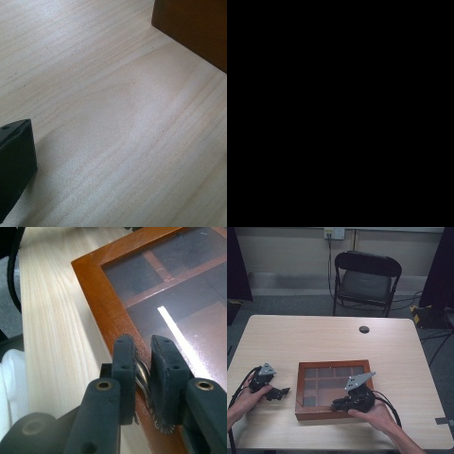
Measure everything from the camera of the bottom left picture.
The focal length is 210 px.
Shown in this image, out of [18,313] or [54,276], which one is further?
[18,313]

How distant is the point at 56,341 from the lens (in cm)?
22.3

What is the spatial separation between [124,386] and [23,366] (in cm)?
26.8

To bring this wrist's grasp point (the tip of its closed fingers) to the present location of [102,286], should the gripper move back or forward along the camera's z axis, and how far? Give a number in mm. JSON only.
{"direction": "forward", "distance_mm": 73}

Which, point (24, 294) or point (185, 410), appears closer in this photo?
point (185, 410)

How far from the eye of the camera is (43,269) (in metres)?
0.294

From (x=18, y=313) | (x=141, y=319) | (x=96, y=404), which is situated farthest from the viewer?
(x=18, y=313)

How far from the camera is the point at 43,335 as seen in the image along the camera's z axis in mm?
232

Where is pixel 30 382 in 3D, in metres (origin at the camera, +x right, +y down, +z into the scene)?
(-0.081, 0.041, 0.206)

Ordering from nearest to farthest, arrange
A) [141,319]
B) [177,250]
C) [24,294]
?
[141,319] → [177,250] → [24,294]

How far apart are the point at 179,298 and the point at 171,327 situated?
31 millimetres

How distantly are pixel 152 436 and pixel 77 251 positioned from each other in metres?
0.277

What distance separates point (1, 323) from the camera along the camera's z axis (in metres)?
1.245

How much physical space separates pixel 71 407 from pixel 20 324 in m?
1.142

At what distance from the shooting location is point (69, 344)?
0.217 m

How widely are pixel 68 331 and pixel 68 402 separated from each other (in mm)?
77

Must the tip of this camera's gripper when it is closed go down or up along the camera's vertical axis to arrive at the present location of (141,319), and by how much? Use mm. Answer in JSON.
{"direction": "up", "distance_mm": 26}

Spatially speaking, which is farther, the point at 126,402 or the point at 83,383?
the point at 83,383

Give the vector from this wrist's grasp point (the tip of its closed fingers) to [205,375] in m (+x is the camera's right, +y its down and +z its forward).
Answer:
(0.057, 0.020, 0.043)

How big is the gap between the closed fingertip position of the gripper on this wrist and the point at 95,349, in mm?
100

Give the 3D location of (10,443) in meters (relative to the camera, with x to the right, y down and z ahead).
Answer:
(-0.026, 0.026, 0.053)

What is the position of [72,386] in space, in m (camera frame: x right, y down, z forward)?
(-0.038, 0.042, 0.192)

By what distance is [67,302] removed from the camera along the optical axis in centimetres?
24.9

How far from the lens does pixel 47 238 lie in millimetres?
334

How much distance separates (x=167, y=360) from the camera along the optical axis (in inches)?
3.24

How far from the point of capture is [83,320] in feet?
0.749

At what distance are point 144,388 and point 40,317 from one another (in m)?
0.185
